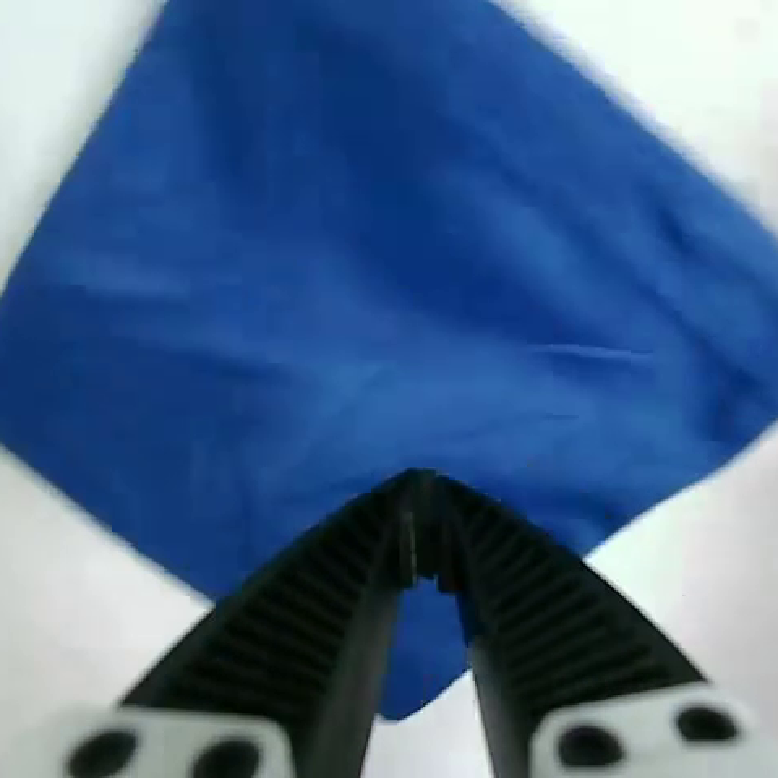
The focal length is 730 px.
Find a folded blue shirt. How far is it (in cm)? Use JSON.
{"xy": [410, 276], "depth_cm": 18.6}
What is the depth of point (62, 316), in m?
0.189
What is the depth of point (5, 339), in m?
0.192
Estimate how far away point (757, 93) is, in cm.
16.9
